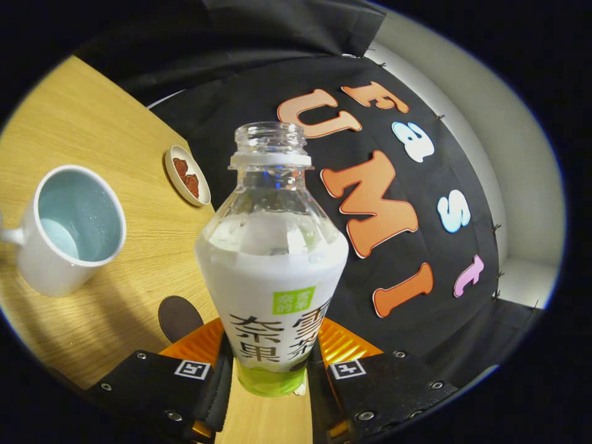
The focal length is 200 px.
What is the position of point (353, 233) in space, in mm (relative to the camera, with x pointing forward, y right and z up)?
(632, 186, -40)

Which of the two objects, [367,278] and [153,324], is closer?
[153,324]

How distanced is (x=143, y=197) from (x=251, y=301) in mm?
338

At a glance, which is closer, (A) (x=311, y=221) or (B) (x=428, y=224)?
(A) (x=311, y=221)

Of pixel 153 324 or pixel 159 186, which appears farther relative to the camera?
pixel 159 186

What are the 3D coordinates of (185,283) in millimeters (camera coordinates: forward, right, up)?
(275, -175, -113)

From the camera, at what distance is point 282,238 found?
0.214 ft

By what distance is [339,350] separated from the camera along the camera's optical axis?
8.6 cm

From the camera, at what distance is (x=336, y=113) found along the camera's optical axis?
2.287 feet

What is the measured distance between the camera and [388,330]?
24.55 inches

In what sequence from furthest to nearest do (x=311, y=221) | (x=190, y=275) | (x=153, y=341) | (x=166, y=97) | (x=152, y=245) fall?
(x=166, y=97), (x=190, y=275), (x=152, y=245), (x=153, y=341), (x=311, y=221)

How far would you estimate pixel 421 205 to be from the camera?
678 millimetres

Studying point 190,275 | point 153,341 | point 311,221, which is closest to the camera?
point 311,221

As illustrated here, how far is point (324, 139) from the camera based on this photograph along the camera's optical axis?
67.0 centimetres

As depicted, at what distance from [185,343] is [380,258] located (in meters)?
0.658

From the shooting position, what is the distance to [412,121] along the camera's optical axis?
2.459ft

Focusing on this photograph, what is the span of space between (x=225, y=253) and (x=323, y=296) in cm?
4.2

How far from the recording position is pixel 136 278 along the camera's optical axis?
0.190m

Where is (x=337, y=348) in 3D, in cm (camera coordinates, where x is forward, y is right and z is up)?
(8.9, 2.5, -7.8)

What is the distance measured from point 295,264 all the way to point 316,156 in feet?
2.159

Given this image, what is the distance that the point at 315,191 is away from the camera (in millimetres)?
641

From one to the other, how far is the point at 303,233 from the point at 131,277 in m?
0.247

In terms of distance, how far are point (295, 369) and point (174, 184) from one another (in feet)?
1.439
